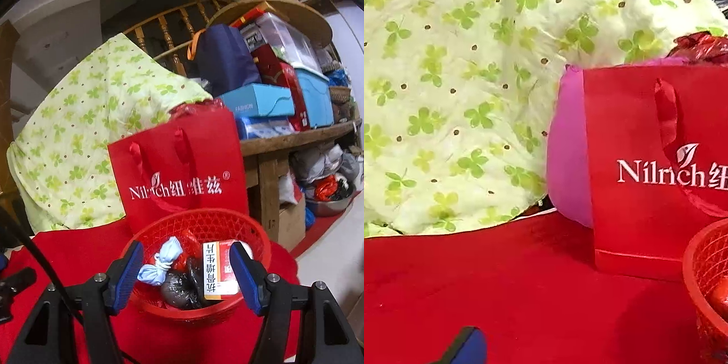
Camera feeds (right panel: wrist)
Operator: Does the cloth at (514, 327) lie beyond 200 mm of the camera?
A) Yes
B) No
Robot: A)
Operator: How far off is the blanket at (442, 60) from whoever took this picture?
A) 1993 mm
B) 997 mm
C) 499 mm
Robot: B)
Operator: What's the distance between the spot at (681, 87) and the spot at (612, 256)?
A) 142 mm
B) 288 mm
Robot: B)
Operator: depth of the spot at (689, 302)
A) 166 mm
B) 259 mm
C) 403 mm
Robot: C)
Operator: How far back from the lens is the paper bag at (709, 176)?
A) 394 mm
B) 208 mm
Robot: A)
